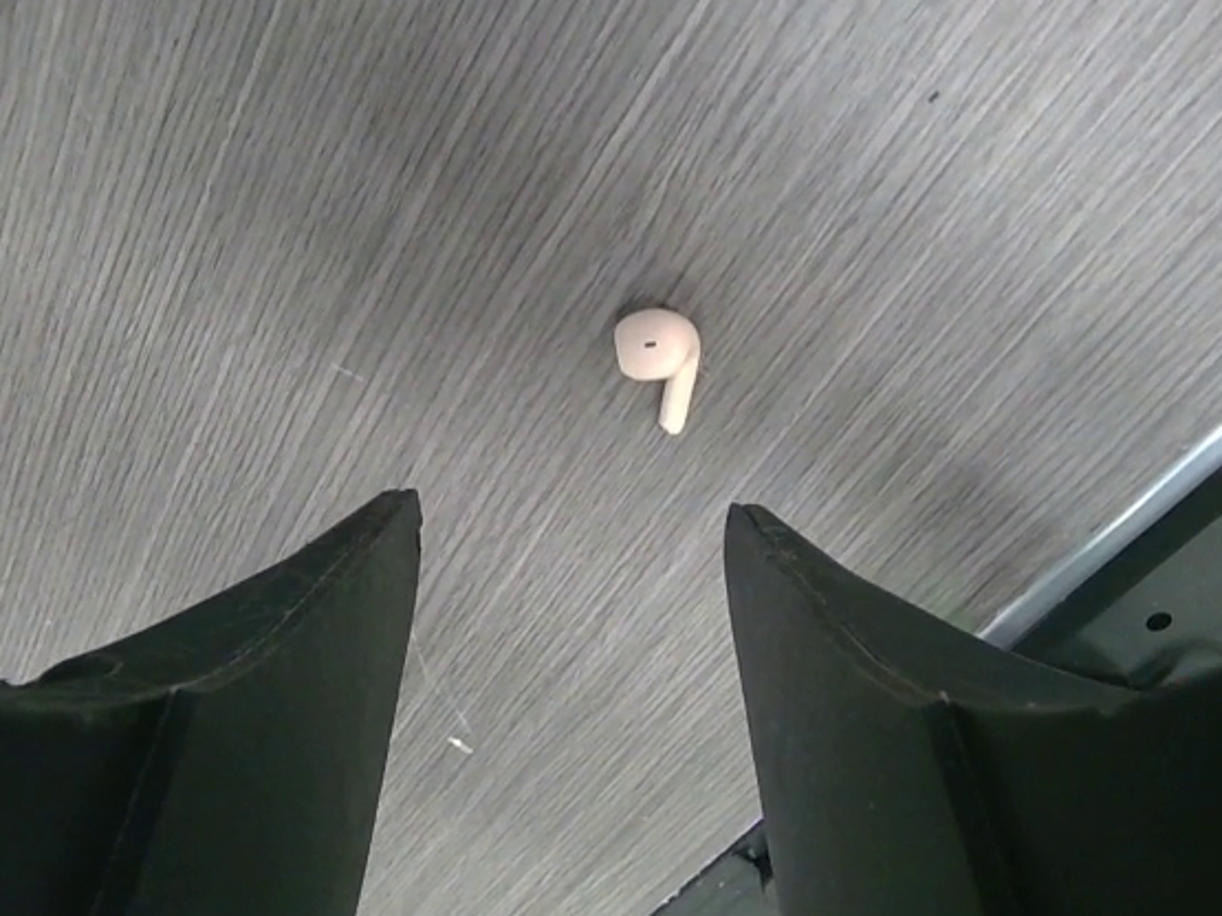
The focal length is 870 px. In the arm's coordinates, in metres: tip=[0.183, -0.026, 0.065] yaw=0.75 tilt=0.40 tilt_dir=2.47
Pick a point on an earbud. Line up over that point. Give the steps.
Earbud: at (657, 342)
Going straight down, the gripper lands at: (588, 383)
Error right in the picture ≈ 0.014 m
Error up in the picture ≈ 0.015 m
Picture right, in the arm's axes = (cos(yaw), sin(yaw)) = (cos(0.75), sin(0.75)) = (0.732, 0.682)
Picture up, in the arm's axes = (-sin(yaw), cos(yaw)) = (-0.682, 0.732)
Move = error right * picture right + error up * picture up = 0.014 * (0.732, 0.682) + 0.015 * (-0.682, 0.732) = (0.000, 0.021) m
Target = tip + move = (0.183, -0.026) + (0.000, 0.021) = (0.183, -0.005) m
Distance to move = sqrt(0.000^2 + 0.021^2) = 0.021 m
Already lined up (within 0.02 m)? 0.021 >= 0.02, so no
